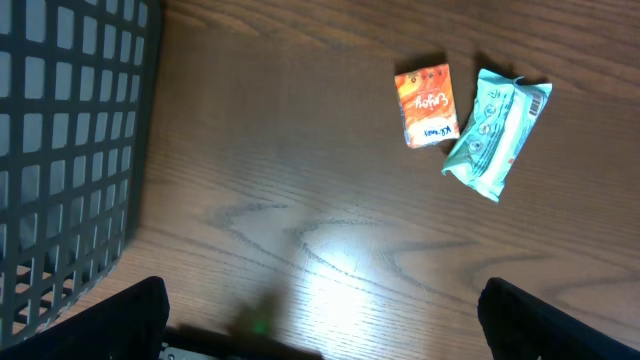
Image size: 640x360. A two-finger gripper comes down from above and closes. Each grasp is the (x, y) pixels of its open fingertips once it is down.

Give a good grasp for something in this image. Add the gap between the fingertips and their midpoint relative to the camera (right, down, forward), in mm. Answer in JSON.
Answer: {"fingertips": [[389, 114], [456, 100]], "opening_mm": 71, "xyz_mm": [105, -77, 341]}

